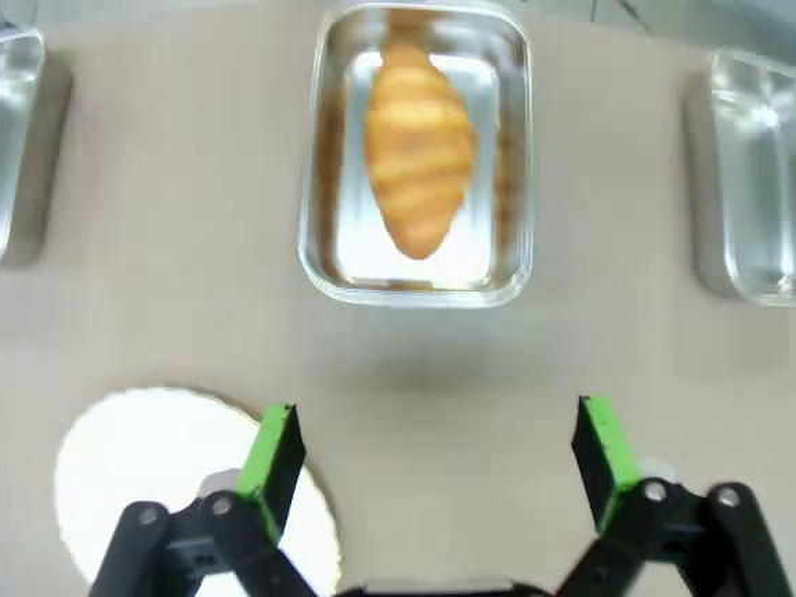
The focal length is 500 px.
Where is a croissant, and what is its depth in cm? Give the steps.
Position in the image: (416, 166)
Endpoints: (365, 149), (474, 149)
Span in pixels = 474 - 365 = 109 px
Real span ≈ 6.5 cm
Distance from the camera = focal length × real span / span in pixels = 500 × 6.5 / 109 = 29.8 cm
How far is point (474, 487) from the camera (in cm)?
31.5
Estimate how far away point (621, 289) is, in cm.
32.6
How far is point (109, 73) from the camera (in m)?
0.319
